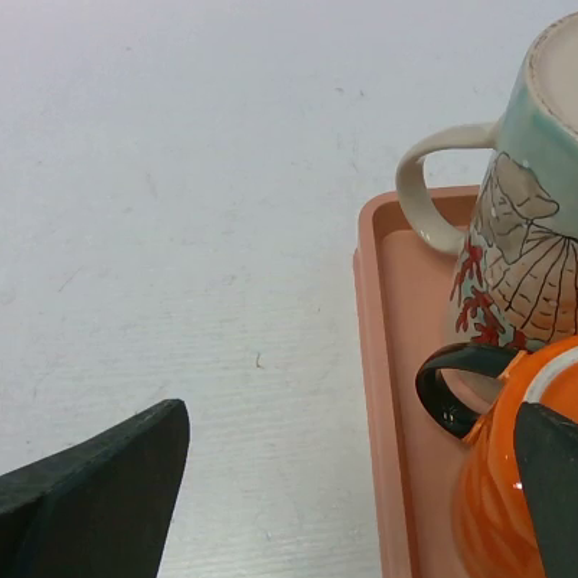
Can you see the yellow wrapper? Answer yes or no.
no

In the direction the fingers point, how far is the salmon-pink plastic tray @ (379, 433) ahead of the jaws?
~0.04 m

